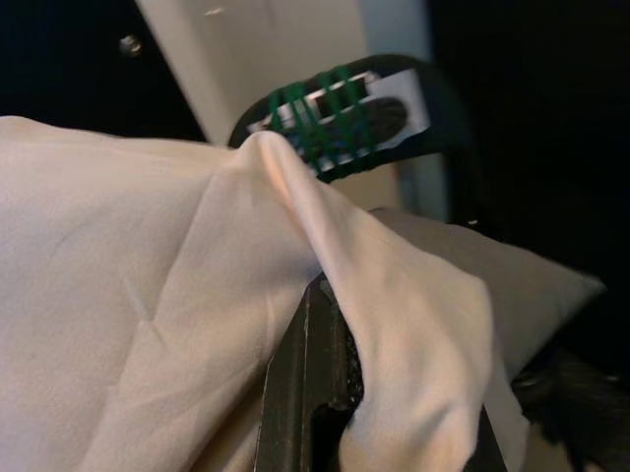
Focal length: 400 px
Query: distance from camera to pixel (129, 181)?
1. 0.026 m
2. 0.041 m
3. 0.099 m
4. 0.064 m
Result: 3
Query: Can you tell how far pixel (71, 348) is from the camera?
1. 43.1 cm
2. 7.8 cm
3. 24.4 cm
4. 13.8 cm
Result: 2
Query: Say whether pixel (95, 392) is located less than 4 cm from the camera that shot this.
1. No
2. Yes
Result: 1
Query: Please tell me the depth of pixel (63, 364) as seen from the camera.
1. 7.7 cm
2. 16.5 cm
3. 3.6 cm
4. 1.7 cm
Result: 1
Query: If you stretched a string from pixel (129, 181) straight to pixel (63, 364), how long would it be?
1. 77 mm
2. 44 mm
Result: 2
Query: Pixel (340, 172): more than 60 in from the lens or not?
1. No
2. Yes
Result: 1
